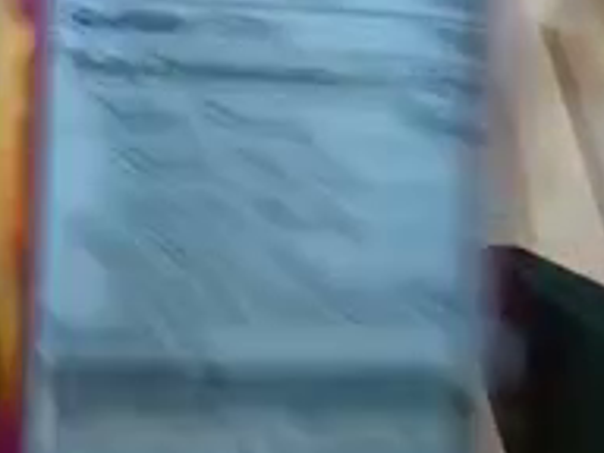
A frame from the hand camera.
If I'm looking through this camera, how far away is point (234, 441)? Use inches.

3.1 in.

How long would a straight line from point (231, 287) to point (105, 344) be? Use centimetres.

1.0 cm.

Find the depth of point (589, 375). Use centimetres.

9.1 cm.

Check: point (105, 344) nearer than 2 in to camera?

No.

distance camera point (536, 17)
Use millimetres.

541 mm.

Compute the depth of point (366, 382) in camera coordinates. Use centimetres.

8.0 cm.

